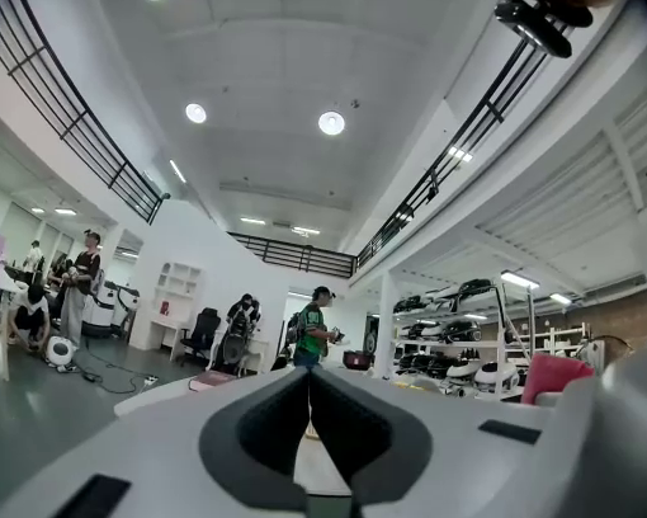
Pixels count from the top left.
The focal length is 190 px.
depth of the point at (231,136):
405 cm.
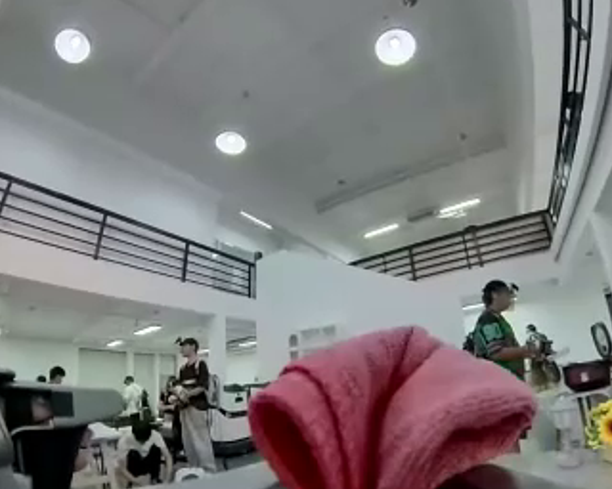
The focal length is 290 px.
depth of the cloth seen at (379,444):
6 cm.
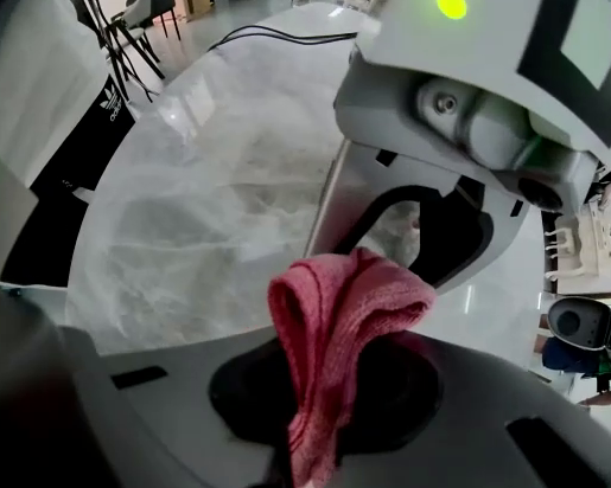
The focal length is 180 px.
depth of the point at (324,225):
8 cm.
